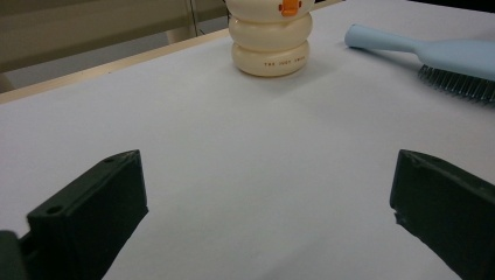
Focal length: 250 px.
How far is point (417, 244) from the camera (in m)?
0.157
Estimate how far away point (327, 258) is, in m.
0.154
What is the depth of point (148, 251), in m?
0.163
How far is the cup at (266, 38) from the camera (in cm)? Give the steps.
Actual size ≈ 9.2 cm
Edge pixels: (231, 38), (307, 38)
Apparent size = 307 - 231 = 76 px
Distance from the camera = focal length * actual size / apparent size = 250 * 9.2 / 76 = 30.3 cm
